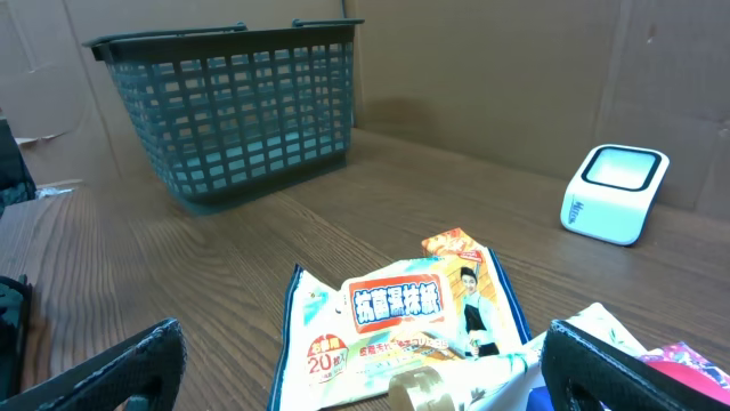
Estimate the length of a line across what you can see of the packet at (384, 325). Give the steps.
Real span ≈ 20.8 cm
Endpoints: (282, 341), (518, 306)
Span in the image = √((518 − 282)² + (341 − 306)²) = 239 px
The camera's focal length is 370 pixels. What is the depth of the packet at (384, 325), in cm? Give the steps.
Depth = focal length × real span / span in the image = 370 × 20.8 / 239 = 32.2 cm
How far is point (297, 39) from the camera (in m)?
0.59
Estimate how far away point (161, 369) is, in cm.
8.4
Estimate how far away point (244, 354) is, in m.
0.34
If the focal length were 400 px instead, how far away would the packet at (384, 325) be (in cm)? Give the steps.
Depth = focal length × real span / span in the image = 400 × 20.8 / 239 = 34.8 cm
